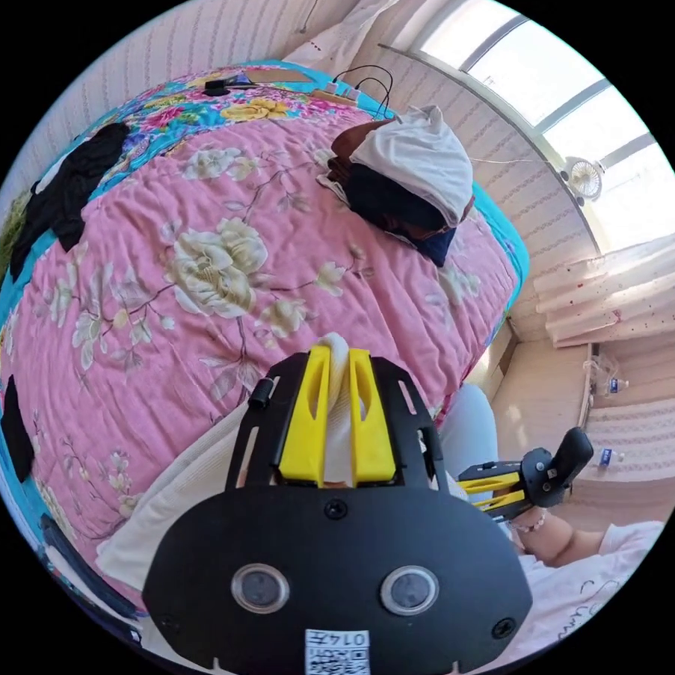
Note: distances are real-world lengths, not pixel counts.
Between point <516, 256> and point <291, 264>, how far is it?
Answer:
798 millimetres.
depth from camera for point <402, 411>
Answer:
79 millimetres.
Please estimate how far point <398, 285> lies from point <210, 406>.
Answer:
358 millimetres.
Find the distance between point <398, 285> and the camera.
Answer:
363 millimetres.
